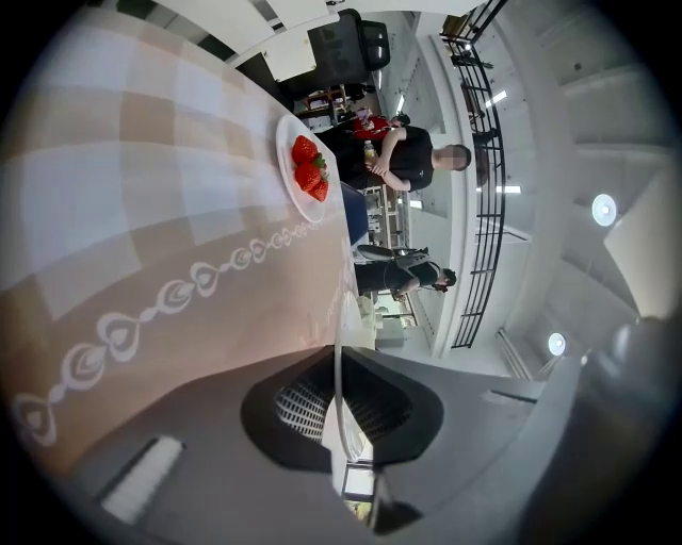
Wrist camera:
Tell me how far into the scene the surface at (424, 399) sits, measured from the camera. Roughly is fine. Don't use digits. Forty-eight millimetres.
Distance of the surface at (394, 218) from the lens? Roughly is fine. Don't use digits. Two thousand nine hundred ninety-seven millimetres.
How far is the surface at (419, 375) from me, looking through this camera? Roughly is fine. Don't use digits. Sixty-four millimetres.
